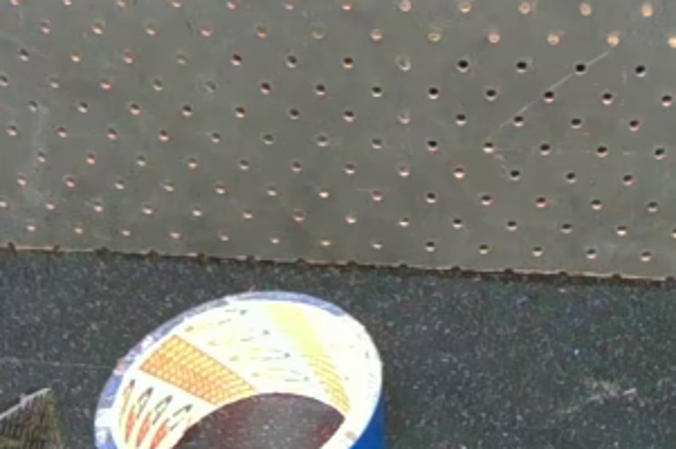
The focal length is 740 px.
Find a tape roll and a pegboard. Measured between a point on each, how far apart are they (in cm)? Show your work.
Tape roll: pixel (239, 409), depth ≈ 29.0 cm
Pegboard: pixel (663, 19), depth ≈ 30.7 cm
Gap in the image plane ≈ 23.5 cm
Depth gap = 30.7 - 29.0 = 1.7 cm
Distance = sqrt(gap in the image plane^2 + depth gap^2) = sqrt(23.5^2 + 1.7^2) = 23.6 cm
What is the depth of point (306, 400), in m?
0.294
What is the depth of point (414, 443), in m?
0.275
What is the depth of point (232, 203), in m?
0.361
